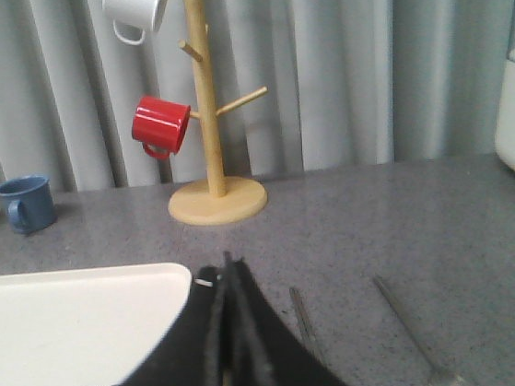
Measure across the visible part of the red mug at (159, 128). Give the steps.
Physical span ≈ 7.1 cm
Edges: (132, 121), (183, 134)
Span in the image = √((183 - 132)² + (134 - 121)²) = 53 px
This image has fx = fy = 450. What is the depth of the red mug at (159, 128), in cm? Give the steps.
Distance from the camera = focal length × physical span / span in the image = 450 × 7.1 / 53 = 60.3 cm
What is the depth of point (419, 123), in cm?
74.2
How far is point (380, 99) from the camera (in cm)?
71.3
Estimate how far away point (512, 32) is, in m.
0.671
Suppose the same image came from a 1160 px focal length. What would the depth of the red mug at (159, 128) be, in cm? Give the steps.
Distance from the camera = focal length × physical span / span in the image = 1160 × 7.1 / 53 = 155.4 cm
